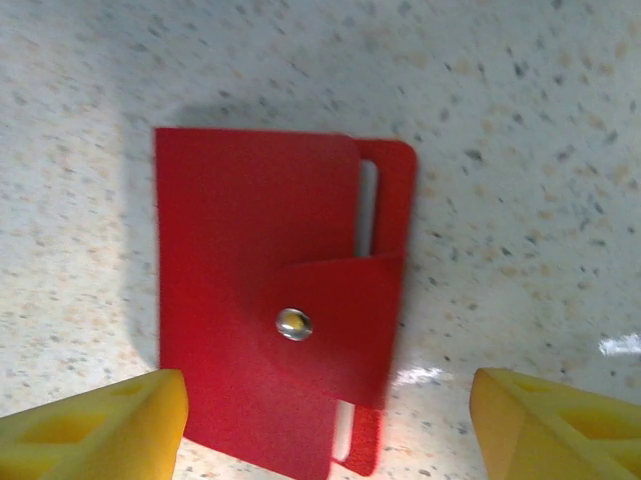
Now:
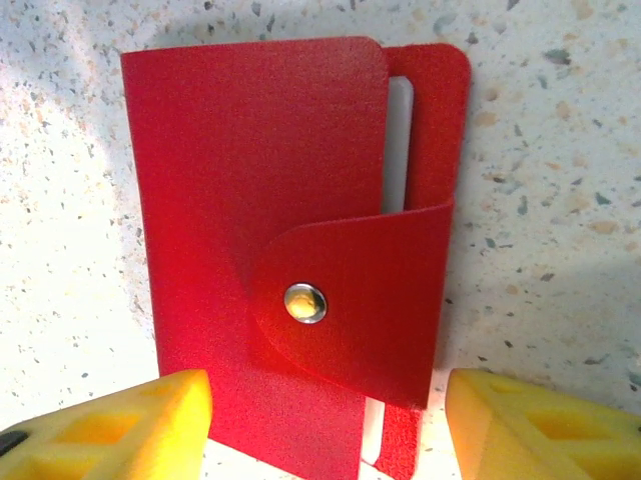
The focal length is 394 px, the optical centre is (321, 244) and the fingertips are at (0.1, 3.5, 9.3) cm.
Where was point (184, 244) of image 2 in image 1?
[194, 276]
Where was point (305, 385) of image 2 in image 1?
[289, 392]
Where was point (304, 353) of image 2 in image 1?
[290, 364]
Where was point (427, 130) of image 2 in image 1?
[386, 197]
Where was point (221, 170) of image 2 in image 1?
[230, 218]
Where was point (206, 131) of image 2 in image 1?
[220, 189]
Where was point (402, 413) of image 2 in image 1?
[367, 416]
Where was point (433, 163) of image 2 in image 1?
[390, 221]
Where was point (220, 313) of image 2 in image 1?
[220, 331]
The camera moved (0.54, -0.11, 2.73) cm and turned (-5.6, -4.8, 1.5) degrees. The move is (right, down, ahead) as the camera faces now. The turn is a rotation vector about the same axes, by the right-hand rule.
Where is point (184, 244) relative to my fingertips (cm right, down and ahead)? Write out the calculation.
In image 1: (194, 276)
Lens distortion: small
Without the rotation = (194, 276) rotated by (5.6, 4.8, -1.5) degrees = (230, 240)
Disparity in x = 230 − 184 = 46 px
Pixels from centre = 230 − 321 = -91 px
Depth = (focal length × move right − pixels from centre × move ahead) / disparity = (394 × 0.54 − (-91) × 2.73) / 46 = (212.76 − (-248.43)) / 46 = 461.19 / 46 = 10.0 cm
Right of the camera = (x − centre x) × depth / focal length = (184 − 321) × 10.0 / 394 = -3.5 cm
Down from the camera = (y − centre y) × depth / focal length = (244 − 244) × 10.0 / 394 = 0.0 cm
From the fingertips = (right, down, depth) − fingertips = (-3.5, 0.0, 10.0) − (0.1, 3.5, 9.3) = (-3.6, -3.5, 0.7) cm
Between the fingers? no
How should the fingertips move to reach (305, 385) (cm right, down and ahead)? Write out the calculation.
In image 1: (289, 392)
Lens distortion: small
Without the rotation = (289, 392) rotated by (5.6, 4.8, -1.5) degrees = (326, 349)
Disparity in y = 349 − 385 = -36 px
Pixels from centre = 349 − 244 = 105 px
Depth = (focal length × move down − pixels from centre × move ahead) / disparity = (394 × (-0.11) − 105 × 2.73) / (-36) = (-43.34 − 286.65) / (-36) = -329.99 / (-36) = 9.2 cm
Right of the camera = (x − centre x) × depth / focal length = (305 − 321) × 9.2 / 394 = -0.4 cm
Down from the camera = (y − centre y) × depth / focal length = (385 − 244) × 9.2 / 394 = 3.3 cm
From the fingertips = (right, down, depth) − fingertips = (-0.4, 3.3, 9.2) − (0.1, 3.5, 9.3) = (-0.5, -0.2, -0.1) cm
Between the fingers? yes
